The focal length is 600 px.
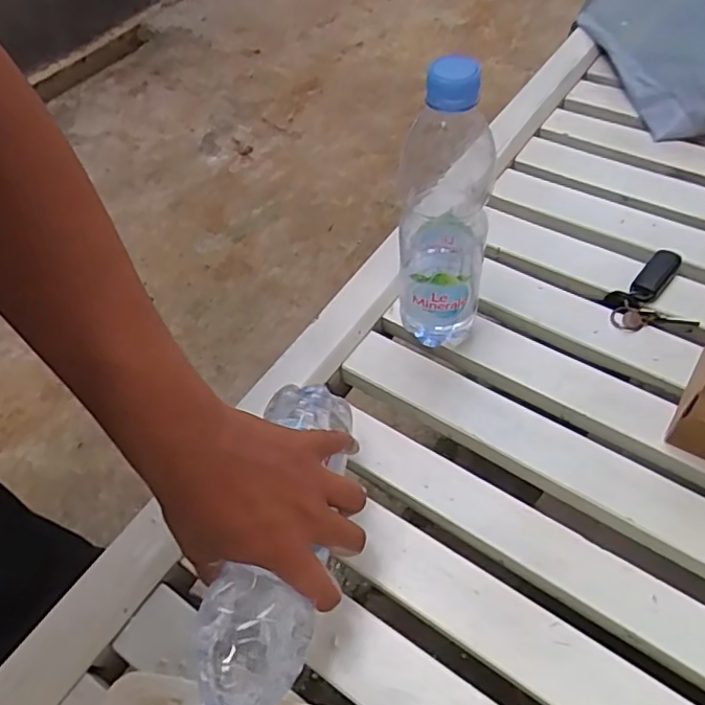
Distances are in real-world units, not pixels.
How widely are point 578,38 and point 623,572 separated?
2.353ft

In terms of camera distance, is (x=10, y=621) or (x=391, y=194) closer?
(x=10, y=621)

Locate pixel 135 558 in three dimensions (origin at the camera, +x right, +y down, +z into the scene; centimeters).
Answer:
(-15.7, 14.9, 43.5)

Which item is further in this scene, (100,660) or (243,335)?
(243,335)

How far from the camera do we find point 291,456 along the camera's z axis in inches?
13.68

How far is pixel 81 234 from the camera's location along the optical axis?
0.287m

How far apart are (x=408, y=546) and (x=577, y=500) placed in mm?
132

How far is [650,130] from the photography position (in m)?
0.710

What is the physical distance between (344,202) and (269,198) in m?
0.160

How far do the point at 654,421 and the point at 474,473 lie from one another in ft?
0.490

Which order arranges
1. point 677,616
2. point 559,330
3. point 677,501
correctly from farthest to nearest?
1. point 559,330
2. point 677,501
3. point 677,616

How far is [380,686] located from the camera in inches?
15.04

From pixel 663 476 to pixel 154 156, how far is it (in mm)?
1346

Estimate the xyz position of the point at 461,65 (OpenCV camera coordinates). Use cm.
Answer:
(6.3, -16.7, 34.9)

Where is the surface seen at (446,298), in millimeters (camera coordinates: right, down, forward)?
(73, -42, 470)

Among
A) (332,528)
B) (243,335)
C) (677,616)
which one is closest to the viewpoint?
(332,528)

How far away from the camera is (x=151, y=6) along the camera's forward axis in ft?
6.236

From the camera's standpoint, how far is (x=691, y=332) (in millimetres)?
525

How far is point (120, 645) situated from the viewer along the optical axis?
41.3cm

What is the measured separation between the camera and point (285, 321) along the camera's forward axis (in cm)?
109.3

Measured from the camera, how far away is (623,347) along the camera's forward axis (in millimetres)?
523

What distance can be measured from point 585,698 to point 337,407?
24.3 centimetres

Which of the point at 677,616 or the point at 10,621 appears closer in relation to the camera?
the point at 677,616
